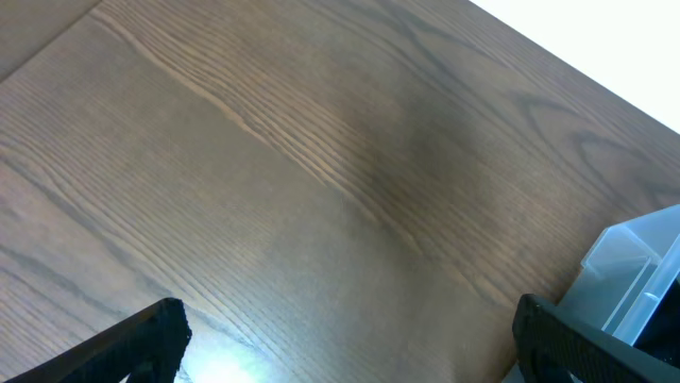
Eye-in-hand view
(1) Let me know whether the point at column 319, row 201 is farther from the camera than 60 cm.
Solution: no
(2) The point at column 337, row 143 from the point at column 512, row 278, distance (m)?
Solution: about 0.259 m
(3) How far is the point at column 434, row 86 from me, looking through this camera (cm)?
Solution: about 45.6 cm
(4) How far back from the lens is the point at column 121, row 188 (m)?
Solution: about 0.383 m
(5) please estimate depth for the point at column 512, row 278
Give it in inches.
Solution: about 15.7 in
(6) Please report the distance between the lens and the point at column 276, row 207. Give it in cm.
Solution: about 39.4 cm
